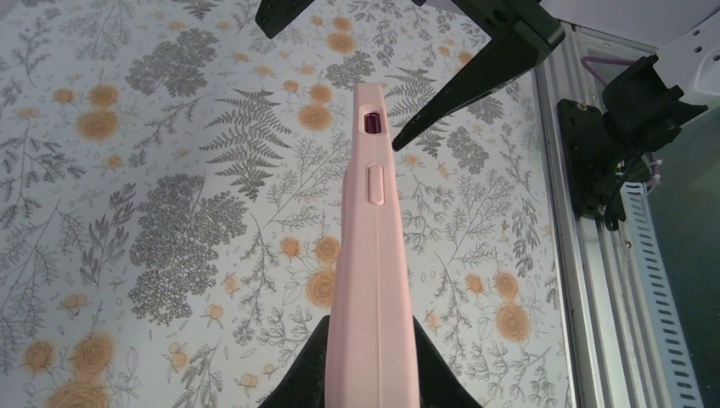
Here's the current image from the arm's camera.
(1) Distance between point (3,234) and point (534,174) please
Measure in centimetres. Return JSON.
Solution: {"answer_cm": 58.6}
(2) How far is point (84,245) from where the picture was taken? Measure in centimetres. Return JSON.
Solution: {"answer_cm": 34.0}
(3) Please compute the straight-line distance between point (664,76) and point (256,43). Measure in centimetres. Return JSON.
Solution: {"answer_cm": 48.2}
